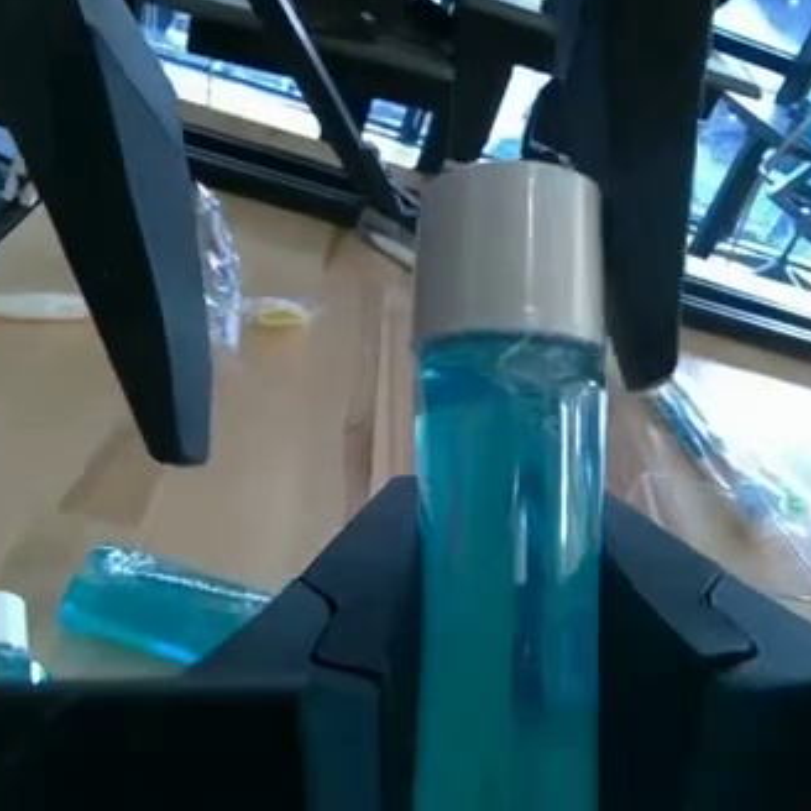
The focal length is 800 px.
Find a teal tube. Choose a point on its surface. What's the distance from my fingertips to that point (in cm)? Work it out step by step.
Where the fingertips would meet: pixel (494, 500), depth ~ 10.9 cm
Teal tube: pixel (515, 503), depth ~ 8.0 cm
Forward = object depth - fingertip depth = 8.0 - 10.9 = -2.9 cm
Right of the fingertips ~ -0.1 cm
Down from the fingertips ~ -0.5 cm
Straight-line distance = sqrt(forward**2 + right**2 + down**2) = sqrt((-2.9)**2 + (-0.1)**2 + (-0.5)**2) = 2.9 cm
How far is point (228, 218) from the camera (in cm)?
57.0
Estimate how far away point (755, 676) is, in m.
0.056
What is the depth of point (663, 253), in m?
0.094
